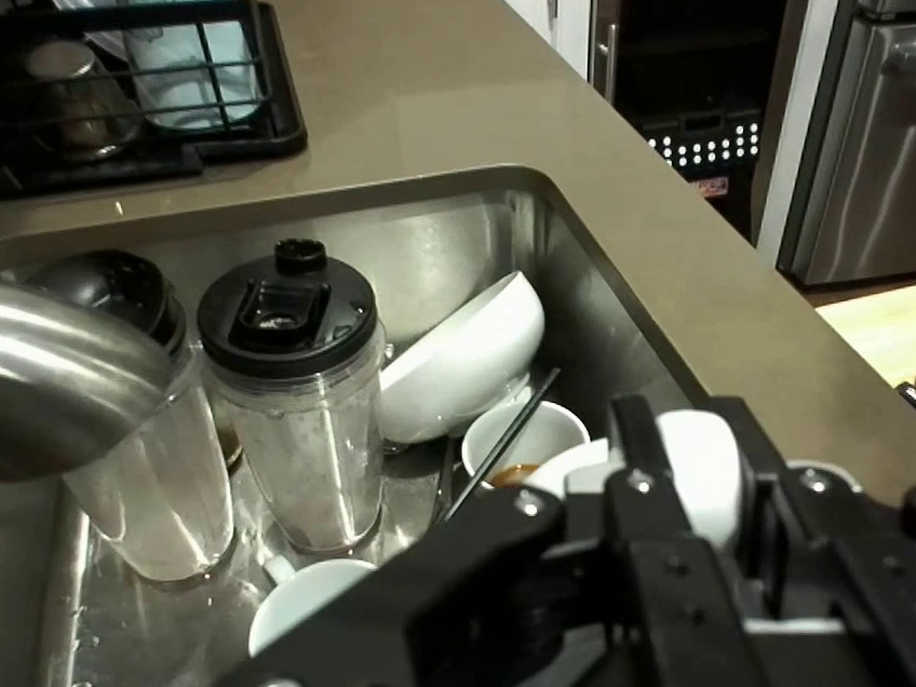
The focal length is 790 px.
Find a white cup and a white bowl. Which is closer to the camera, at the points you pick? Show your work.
White cup: at (290, 595), depth ≈ 46.1 cm
White bowl: at (447, 377), depth ≈ 54.8 cm
Depths: 46.1 < 54.8
Closer: white cup
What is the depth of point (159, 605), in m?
0.53
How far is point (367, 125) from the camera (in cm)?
65.6
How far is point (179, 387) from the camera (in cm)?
43.9
